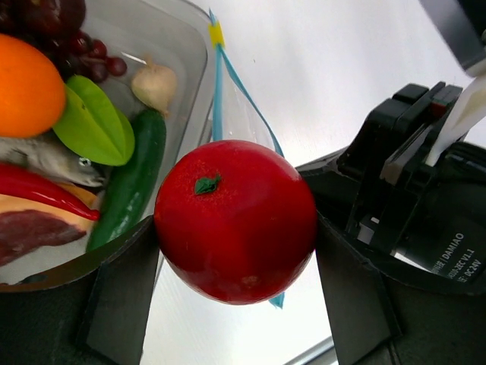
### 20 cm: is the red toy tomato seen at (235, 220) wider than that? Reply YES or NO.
NO

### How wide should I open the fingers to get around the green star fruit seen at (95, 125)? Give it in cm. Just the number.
7.2

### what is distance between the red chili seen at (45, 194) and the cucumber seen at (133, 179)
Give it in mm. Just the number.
74

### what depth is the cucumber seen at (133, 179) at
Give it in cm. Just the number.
28.7

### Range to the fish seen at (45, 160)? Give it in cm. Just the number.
26.4

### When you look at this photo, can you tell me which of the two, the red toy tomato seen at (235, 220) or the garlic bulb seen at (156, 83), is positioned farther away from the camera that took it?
garlic bulb

